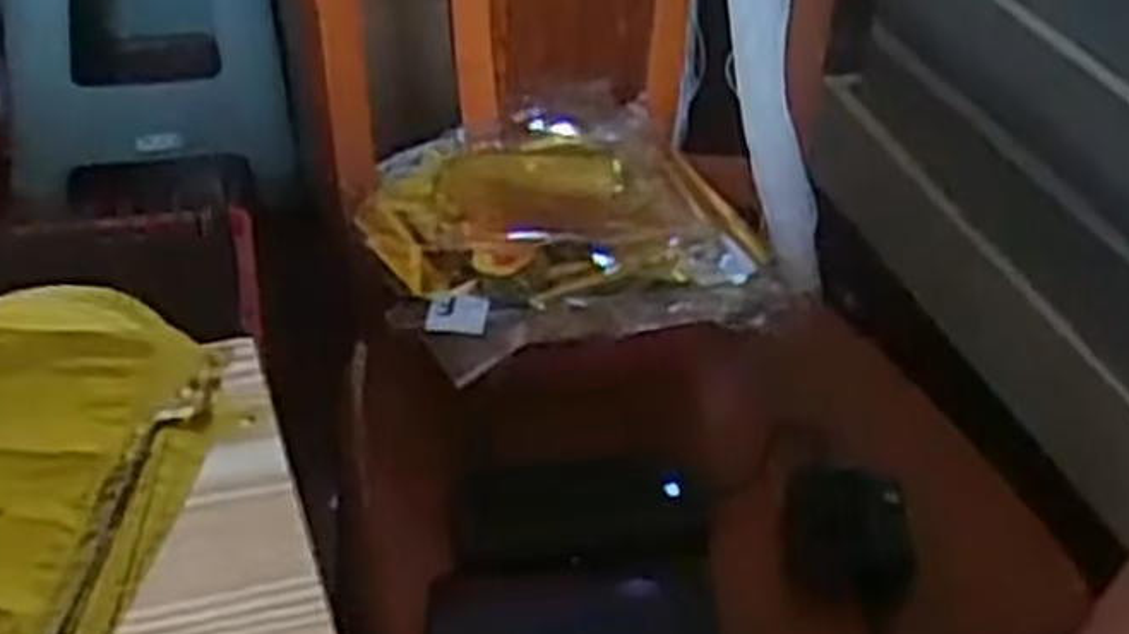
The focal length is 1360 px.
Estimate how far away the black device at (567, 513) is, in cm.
83.8
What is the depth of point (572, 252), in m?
0.91
